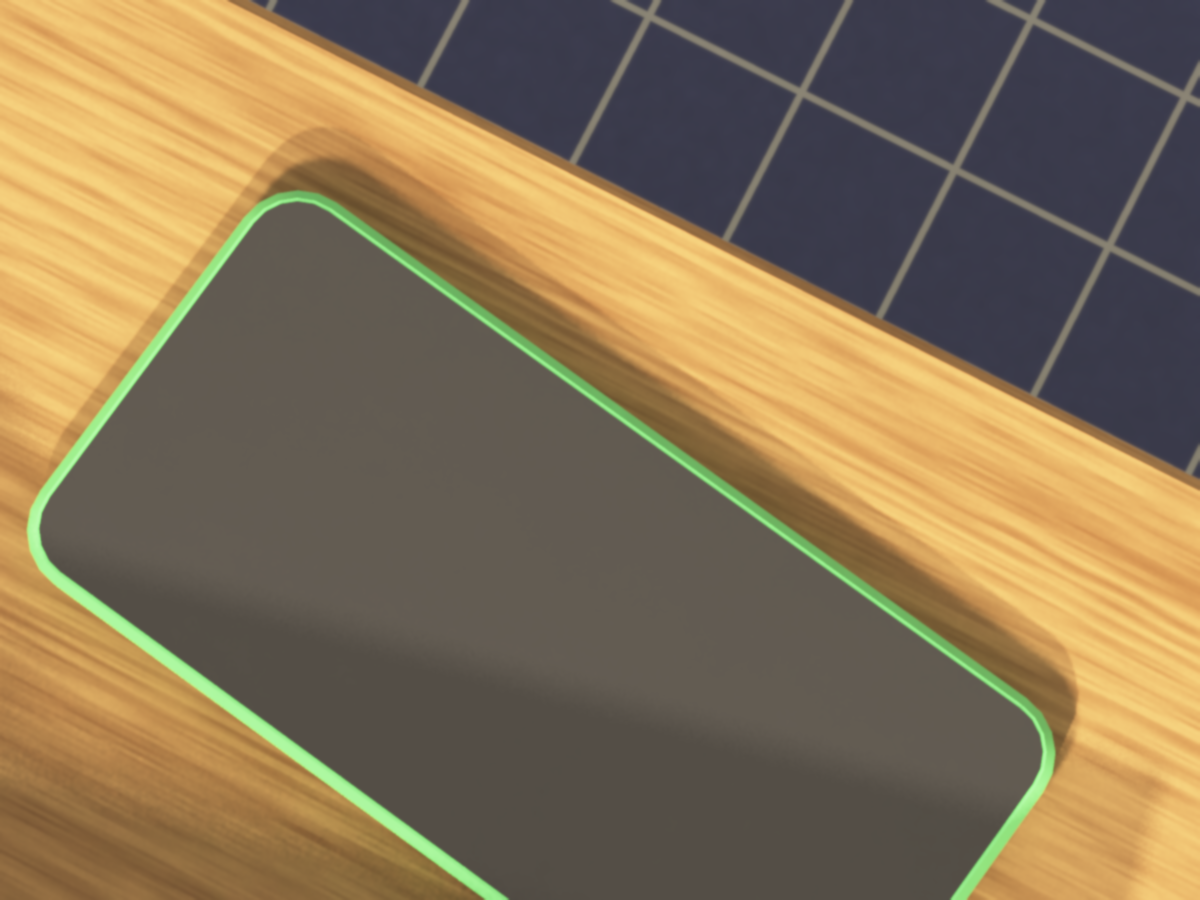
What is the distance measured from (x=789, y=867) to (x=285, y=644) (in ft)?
0.29

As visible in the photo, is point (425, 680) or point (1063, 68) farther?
point (1063, 68)

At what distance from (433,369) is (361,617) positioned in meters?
0.04

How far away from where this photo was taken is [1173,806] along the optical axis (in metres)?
0.80

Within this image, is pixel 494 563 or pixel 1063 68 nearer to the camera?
pixel 494 563

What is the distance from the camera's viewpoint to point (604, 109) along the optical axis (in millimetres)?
1581

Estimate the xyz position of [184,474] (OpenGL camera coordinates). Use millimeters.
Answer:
(-66, -4, -795)

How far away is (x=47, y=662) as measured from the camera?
31.50 inches

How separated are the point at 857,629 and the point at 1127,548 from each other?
0.05m

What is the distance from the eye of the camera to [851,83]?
5.190ft

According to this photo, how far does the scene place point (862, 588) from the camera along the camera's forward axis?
793mm

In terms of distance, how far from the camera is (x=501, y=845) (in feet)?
2.58

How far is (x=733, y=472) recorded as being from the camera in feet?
2.63

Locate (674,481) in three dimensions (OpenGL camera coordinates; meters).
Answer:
(0.012, -0.005, -0.795)

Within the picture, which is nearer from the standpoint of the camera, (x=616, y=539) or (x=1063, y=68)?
(x=616, y=539)

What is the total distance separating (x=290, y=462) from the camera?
2.610ft

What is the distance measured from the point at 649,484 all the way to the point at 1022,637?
6.5cm

